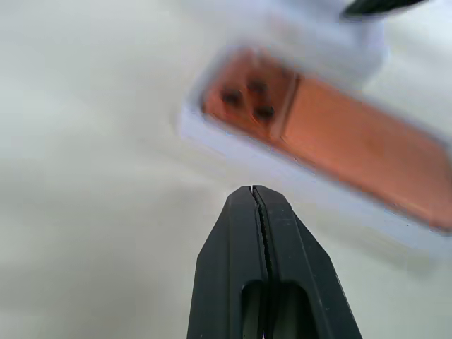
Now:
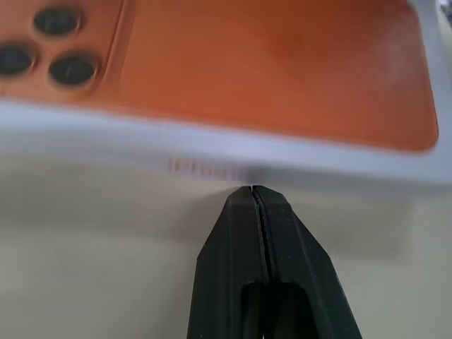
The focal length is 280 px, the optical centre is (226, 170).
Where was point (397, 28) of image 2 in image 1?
out of view
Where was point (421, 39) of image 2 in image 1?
out of view
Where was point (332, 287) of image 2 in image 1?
on the gripper
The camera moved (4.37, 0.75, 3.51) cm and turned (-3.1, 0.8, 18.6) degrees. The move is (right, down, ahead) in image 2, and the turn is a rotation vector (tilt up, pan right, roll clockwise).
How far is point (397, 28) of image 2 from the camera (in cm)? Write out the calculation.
Same point in image 1: out of view, so can't triangulate
Depth ≈ 9.1 cm
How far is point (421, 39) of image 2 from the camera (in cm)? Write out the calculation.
Same point in image 1: out of view, so can't triangulate
Depth ≈ 9.1 cm
